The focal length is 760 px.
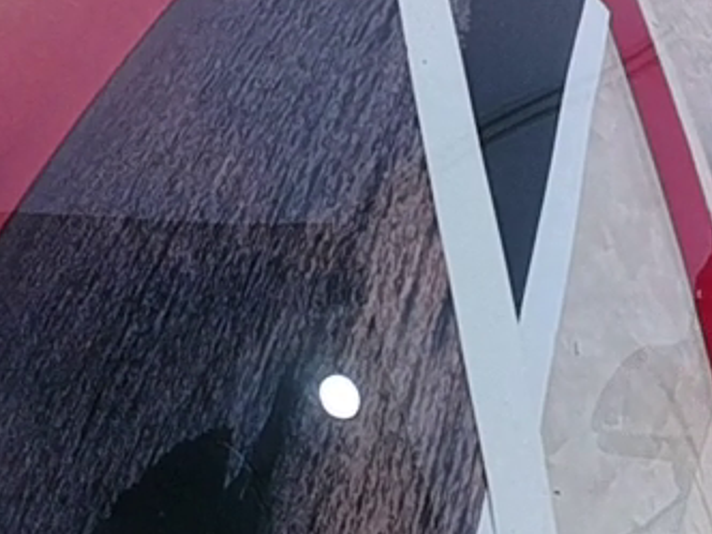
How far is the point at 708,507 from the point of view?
0.268 m

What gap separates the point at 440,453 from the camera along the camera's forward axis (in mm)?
187

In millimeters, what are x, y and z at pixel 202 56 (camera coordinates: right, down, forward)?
(-40, -53, 186)

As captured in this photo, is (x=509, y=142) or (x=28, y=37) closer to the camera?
(x=28, y=37)

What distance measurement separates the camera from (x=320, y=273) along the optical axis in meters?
0.185

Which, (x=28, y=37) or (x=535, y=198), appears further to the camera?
(x=535, y=198)

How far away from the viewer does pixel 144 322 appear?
15.3 centimetres

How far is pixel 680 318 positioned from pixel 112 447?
244mm

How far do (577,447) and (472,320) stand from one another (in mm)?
59

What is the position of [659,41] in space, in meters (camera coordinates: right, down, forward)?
(0.145, -0.111, 0.338)

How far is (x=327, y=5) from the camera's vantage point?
8.71 inches

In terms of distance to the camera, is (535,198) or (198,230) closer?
(198,230)

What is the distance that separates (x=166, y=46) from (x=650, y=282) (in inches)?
8.32

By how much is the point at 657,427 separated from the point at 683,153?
13.2 centimetres

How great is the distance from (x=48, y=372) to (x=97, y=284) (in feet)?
0.071

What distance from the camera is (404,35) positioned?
0.781 ft

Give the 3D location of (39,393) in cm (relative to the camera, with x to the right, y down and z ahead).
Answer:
(-6.0, 2.3, 13.4)

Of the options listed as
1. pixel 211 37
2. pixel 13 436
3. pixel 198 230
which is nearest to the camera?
pixel 13 436

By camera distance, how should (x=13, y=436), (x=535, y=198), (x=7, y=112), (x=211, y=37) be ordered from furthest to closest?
(x=535, y=198) → (x=211, y=37) → (x=7, y=112) → (x=13, y=436)

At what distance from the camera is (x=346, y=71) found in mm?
216

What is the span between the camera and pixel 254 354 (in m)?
0.166

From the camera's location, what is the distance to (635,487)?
0.793 feet

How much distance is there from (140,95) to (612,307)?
0.183m
